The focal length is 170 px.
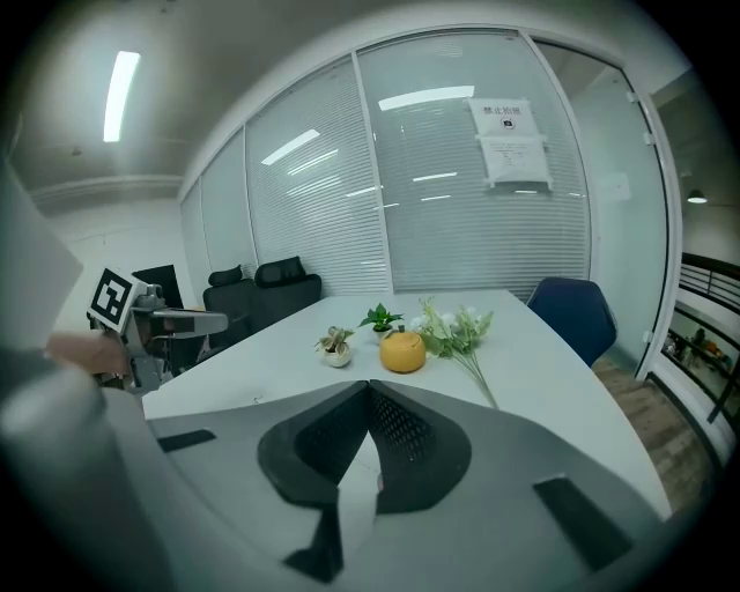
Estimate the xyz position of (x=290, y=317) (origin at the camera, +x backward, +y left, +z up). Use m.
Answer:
(-0.786, 0.366, -0.108)

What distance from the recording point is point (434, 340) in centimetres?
35.3

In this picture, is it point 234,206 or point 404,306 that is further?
point 234,206

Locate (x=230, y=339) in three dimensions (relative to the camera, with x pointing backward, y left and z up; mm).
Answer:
(-1073, 1012, -330)

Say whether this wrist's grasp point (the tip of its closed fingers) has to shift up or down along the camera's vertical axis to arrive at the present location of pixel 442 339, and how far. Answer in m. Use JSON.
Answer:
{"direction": "down", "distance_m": 0.042}

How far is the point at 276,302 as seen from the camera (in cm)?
101.7

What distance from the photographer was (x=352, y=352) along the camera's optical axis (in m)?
0.444

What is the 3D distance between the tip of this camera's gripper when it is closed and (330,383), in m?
0.270

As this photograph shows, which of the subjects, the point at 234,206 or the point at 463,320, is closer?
the point at 463,320

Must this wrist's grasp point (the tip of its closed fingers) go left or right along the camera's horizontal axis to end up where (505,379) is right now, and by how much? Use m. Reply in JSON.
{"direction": "right", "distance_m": 0.258}

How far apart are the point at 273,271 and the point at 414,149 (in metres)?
1.084

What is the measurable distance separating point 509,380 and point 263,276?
4.189ft

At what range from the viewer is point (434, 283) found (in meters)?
0.865

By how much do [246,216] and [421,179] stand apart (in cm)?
137.6

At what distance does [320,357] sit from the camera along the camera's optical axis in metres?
0.433

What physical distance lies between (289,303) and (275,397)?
2.584ft

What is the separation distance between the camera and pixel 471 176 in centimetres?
65.0

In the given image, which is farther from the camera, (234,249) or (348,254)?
(234,249)

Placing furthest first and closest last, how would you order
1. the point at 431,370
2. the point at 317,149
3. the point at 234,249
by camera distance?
the point at 234,249 → the point at 317,149 → the point at 431,370

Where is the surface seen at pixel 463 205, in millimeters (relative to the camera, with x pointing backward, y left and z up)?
(-706, -445, 419)

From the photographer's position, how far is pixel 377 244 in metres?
0.910

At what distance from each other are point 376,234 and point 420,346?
708 mm

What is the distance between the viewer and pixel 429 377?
12.15 inches

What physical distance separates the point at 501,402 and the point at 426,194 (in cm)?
85.7

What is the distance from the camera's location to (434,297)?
2.540ft

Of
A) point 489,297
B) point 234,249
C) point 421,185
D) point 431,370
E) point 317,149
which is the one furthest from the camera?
point 234,249

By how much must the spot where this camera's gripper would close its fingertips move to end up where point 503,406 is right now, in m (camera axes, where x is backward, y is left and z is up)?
(-0.096, -0.217, -0.121)
